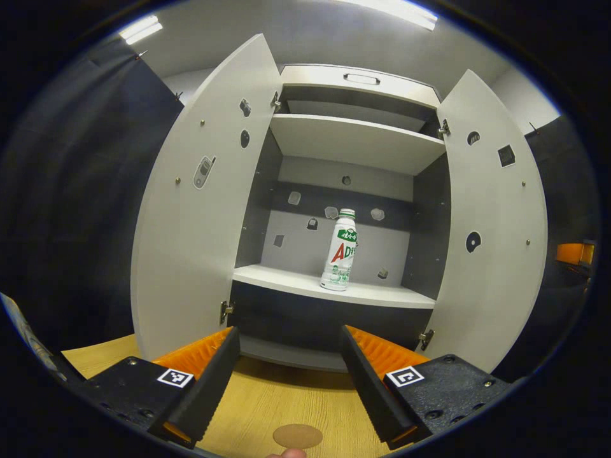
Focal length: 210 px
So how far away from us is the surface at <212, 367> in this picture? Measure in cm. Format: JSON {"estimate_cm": 7.8}
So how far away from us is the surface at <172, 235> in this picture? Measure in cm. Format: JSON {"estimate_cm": 20.5}
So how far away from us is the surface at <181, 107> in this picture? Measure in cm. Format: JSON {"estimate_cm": 81.7}
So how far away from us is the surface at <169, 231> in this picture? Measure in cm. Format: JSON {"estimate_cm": 20.0}
